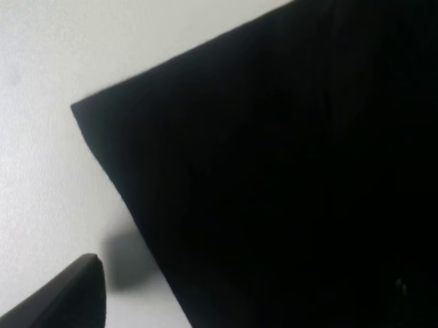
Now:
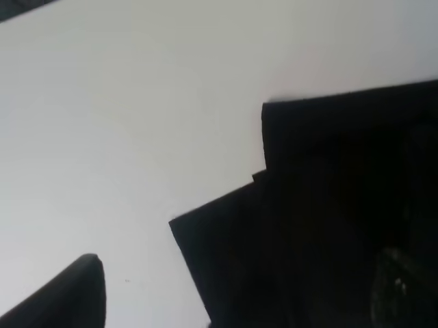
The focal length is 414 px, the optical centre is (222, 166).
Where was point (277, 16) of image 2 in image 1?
out of view
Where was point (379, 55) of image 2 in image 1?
out of view
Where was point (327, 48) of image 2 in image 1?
out of view
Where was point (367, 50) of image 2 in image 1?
out of view
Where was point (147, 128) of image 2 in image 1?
out of view
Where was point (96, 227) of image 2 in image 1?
out of view
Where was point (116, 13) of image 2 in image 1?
out of view
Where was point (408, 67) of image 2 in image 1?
out of view
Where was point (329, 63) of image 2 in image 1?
out of view
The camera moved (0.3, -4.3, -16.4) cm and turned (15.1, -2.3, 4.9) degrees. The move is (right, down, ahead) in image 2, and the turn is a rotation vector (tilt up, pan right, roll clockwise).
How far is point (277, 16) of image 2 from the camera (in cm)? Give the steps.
In image 1: out of view, so can't triangulate
Depth by eye ≈ 24.8 cm
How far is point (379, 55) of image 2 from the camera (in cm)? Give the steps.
In image 1: out of view, so can't triangulate
Depth by eye ≈ 24.9 cm
